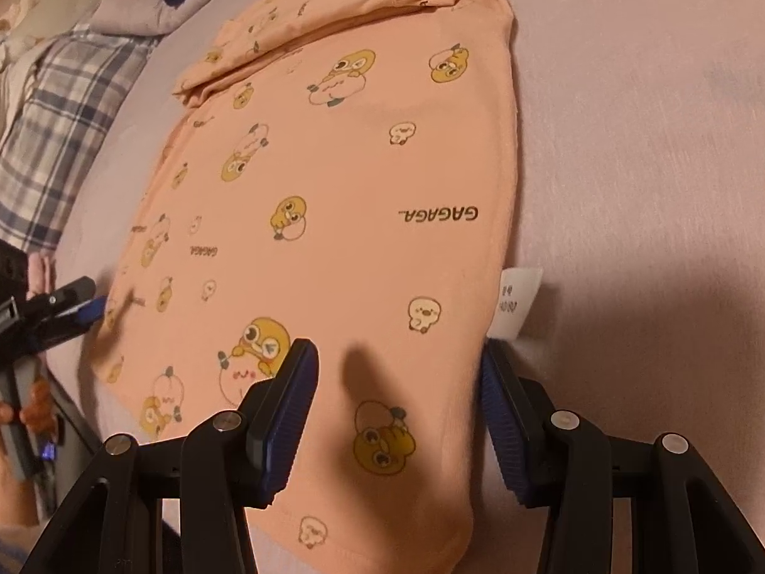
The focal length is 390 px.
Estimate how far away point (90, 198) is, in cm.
50.5
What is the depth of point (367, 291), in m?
0.135
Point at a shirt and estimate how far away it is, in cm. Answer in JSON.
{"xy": [339, 170], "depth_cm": 16.8}
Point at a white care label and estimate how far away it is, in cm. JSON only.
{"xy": [518, 302], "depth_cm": 10.8}
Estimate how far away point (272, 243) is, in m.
0.172
